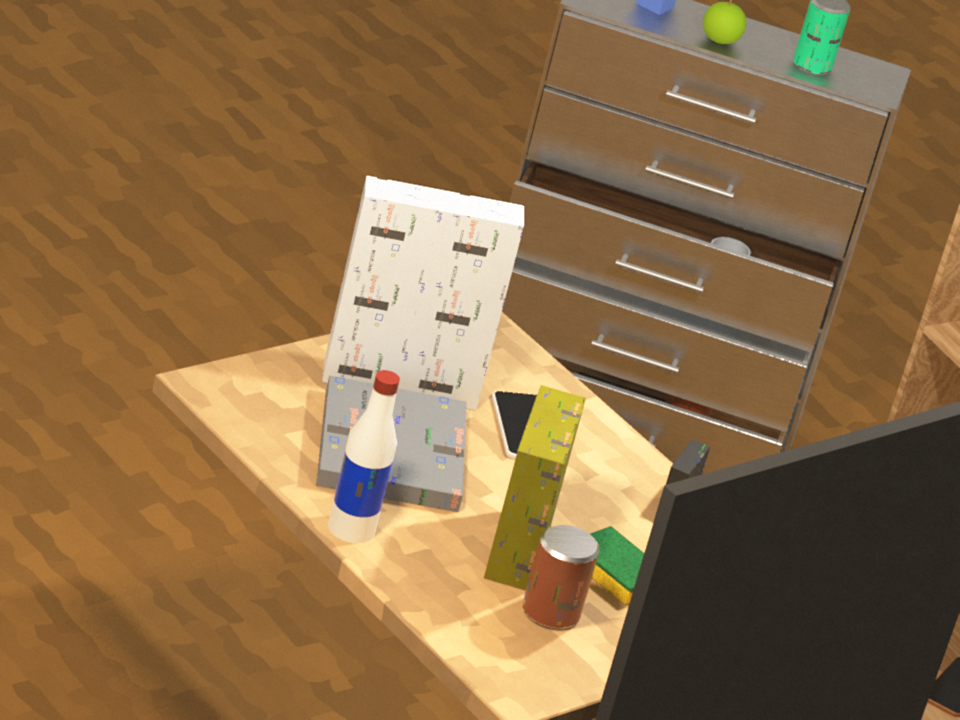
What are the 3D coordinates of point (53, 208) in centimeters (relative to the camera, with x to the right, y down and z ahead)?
(-76.3, -27.1, 652.5)

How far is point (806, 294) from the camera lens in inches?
237.42

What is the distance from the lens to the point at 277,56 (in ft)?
23.528

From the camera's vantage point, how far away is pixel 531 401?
486.5 cm

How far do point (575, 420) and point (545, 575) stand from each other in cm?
20.4

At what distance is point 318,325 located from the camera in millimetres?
6389

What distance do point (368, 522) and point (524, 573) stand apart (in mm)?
203

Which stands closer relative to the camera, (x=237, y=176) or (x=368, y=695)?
(x=368, y=695)

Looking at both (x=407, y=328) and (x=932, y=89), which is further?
(x=932, y=89)

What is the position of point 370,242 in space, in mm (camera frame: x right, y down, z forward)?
(-141, -151, 4694)

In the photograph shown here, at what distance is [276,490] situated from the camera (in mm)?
4585

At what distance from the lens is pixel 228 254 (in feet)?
21.395

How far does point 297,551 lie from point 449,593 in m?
1.363

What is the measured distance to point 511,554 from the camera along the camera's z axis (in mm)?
4496

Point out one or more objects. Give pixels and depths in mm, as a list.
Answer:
- box [534, 485]: 4438 mm

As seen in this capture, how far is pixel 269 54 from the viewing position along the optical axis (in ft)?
23.528

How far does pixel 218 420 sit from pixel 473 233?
0.406 metres

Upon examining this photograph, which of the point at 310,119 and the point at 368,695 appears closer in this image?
the point at 368,695
